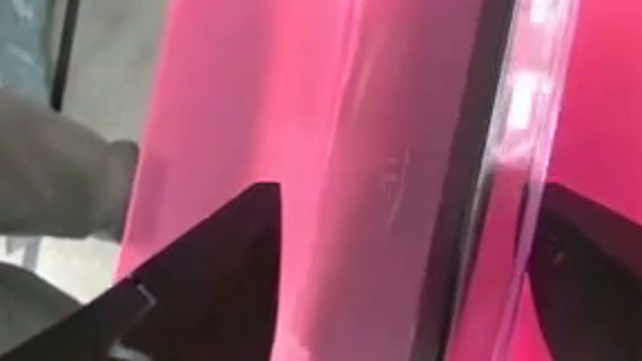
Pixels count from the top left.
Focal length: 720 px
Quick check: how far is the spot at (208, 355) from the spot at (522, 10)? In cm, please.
6.1
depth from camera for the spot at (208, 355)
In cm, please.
7.0
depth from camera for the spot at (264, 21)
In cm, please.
22.2
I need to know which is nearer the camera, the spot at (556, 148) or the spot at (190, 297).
spot at (190, 297)
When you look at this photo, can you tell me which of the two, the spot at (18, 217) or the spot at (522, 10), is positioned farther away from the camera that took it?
spot at (18, 217)
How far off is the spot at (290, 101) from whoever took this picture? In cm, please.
23.3
